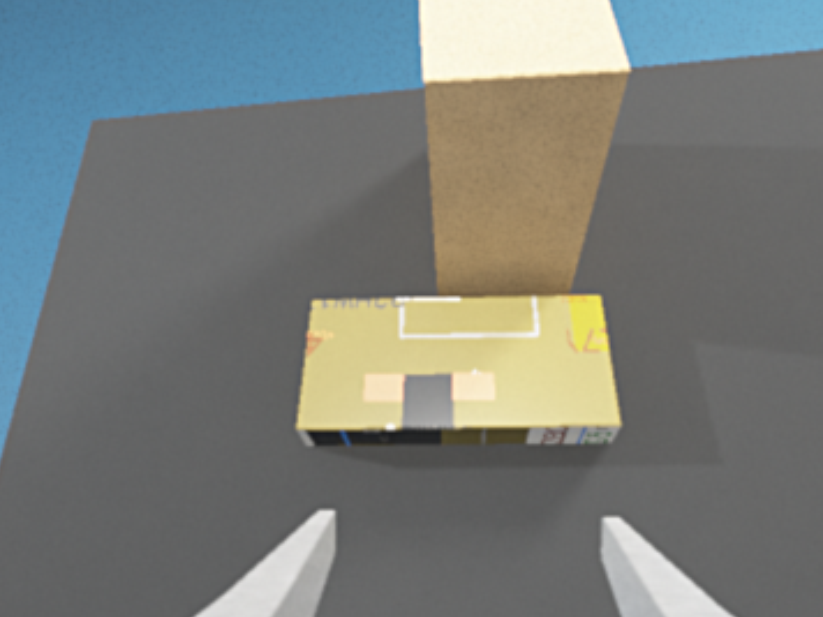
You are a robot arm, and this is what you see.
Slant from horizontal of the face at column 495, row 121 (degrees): 90
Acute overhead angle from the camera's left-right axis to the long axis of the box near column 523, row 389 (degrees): 1
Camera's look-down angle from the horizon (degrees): 61
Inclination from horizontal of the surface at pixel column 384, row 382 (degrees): 0
